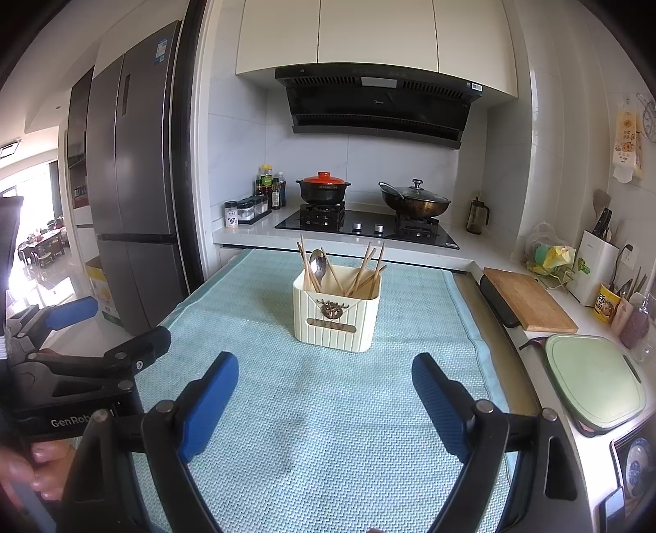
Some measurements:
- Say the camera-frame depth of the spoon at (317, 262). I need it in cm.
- About 54.7 cm
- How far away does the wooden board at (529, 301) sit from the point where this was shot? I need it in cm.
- About 51.9 cm
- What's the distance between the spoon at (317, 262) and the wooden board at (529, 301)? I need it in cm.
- About 58.5 cm
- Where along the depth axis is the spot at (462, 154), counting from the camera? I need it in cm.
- About 110.9 cm
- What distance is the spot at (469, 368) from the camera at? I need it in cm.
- About 44.3 cm
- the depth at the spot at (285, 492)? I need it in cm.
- About 24.0 cm
